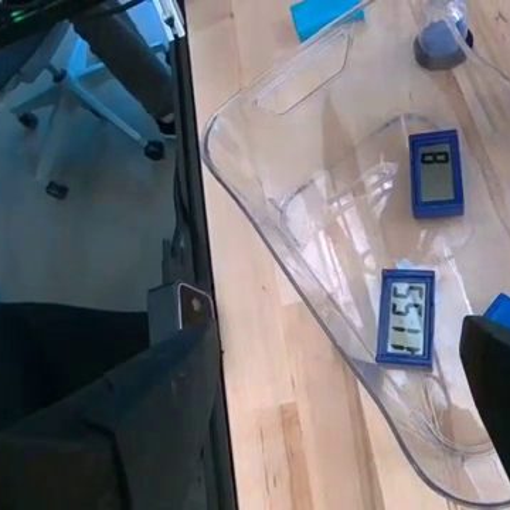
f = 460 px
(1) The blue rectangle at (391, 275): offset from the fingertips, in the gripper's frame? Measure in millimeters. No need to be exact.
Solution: You'd move 46 millimetres to the right, 63 millimetres down and 184 millimetres forward.
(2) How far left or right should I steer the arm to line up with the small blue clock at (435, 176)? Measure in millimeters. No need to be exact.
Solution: About 81 millimetres to the right, I think.
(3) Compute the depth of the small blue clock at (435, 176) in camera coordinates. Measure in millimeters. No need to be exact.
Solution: I'd say 323 millimetres.
